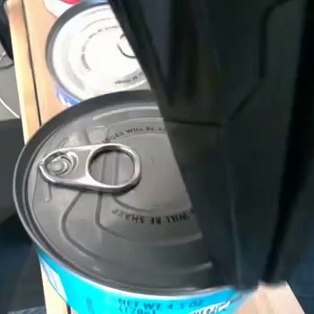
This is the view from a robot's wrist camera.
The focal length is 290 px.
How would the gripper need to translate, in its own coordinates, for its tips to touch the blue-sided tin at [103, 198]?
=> I'd say 17 mm left, 11 mm up and 14 mm back.
